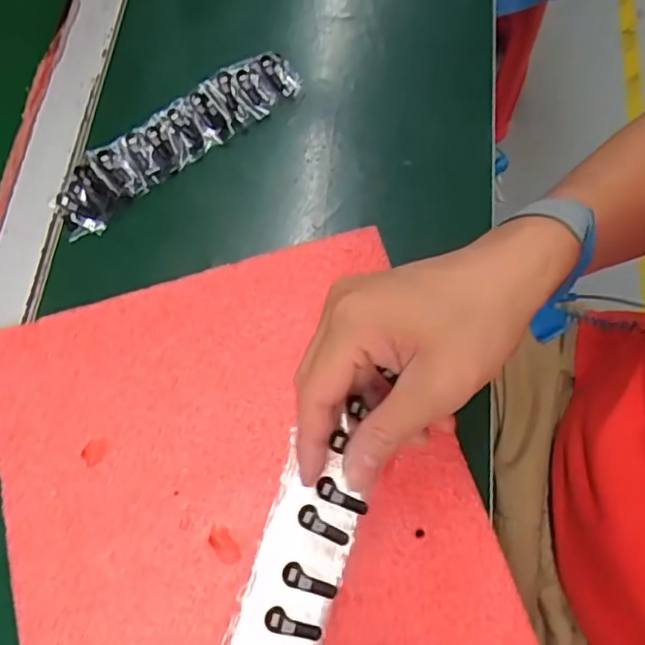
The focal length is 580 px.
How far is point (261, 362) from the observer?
0.364 meters

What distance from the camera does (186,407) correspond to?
352 mm

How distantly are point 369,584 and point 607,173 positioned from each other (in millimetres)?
276

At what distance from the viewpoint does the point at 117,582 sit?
0.319 m

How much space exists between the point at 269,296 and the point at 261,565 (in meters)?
0.163

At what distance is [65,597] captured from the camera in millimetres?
316

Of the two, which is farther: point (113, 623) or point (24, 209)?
point (24, 209)

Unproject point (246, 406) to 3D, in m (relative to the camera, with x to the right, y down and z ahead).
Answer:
(-0.047, 0.052, 0.355)

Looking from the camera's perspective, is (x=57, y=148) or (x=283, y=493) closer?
(x=283, y=493)

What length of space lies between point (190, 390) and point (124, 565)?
0.103m

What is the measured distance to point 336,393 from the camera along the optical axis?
0.889ft

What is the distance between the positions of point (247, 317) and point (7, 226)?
0.181 meters

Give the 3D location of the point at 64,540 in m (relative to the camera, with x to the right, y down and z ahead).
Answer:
(-0.145, 0.123, 0.326)

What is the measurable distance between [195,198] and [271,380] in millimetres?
152

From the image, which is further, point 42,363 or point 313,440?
point 42,363

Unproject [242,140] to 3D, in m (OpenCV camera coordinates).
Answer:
(-0.059, -0.134, 0.427)

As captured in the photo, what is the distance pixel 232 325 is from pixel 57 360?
0.110 meters

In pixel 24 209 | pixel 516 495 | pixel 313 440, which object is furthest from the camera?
pixel 516 495

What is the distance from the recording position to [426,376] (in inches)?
10.24

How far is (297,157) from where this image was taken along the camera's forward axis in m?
0.425

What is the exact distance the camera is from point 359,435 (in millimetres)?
274

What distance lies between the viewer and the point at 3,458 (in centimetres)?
34.0

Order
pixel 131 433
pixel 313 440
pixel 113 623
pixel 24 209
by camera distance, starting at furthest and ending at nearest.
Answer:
1. pixel 24 209
2. pixel 131 433
3. pixel 113 623
4. pixel 313 440
